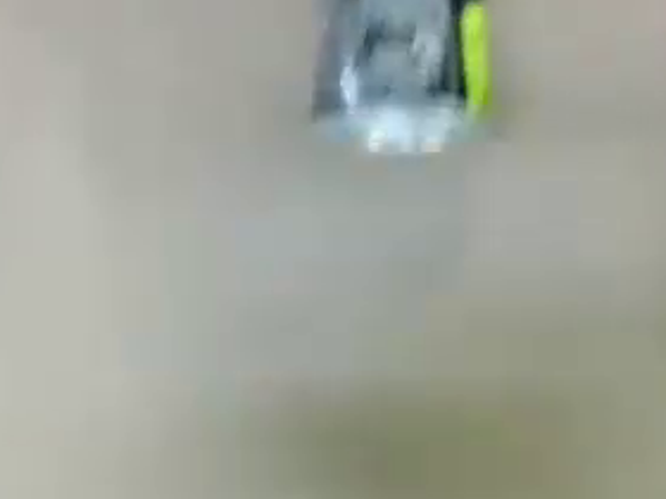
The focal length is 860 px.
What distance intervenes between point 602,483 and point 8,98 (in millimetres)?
214

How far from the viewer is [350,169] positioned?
0.805ft

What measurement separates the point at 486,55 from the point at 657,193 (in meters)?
0.063

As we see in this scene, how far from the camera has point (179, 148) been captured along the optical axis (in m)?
0.248

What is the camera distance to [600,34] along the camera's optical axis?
0.791 feet

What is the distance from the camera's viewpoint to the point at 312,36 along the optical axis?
24.5cm

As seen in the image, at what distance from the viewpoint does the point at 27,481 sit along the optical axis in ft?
0.826

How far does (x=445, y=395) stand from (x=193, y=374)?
7.4 cm

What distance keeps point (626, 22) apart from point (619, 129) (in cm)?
3.3

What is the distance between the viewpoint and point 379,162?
0.803 ft

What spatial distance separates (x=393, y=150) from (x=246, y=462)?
0.100 metres

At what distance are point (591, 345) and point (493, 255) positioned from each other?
0.127ft

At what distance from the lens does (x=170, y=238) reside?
248 millimetres

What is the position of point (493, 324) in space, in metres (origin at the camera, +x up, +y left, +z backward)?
(-0.021, -0.046, -0.243)

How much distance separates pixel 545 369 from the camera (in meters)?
0.242

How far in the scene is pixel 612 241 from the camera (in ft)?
0.789

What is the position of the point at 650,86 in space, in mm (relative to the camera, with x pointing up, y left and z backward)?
(50, -92, -240)

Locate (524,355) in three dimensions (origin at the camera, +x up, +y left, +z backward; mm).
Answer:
(-29, -55, -242)
